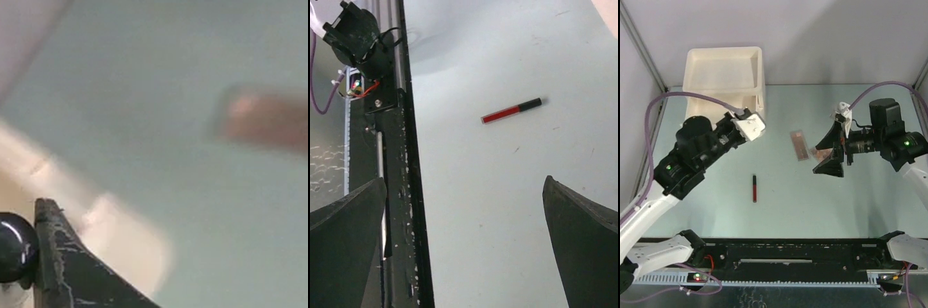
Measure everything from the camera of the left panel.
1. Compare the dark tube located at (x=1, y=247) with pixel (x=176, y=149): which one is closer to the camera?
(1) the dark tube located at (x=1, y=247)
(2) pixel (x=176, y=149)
1
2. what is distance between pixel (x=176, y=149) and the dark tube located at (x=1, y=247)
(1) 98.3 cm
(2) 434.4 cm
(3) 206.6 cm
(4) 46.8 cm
4
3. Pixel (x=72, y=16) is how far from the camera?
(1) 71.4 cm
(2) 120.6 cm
1
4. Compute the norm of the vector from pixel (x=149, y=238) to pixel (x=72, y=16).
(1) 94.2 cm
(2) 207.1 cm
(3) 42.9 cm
3
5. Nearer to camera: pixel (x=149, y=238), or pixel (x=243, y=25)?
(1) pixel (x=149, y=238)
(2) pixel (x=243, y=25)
1
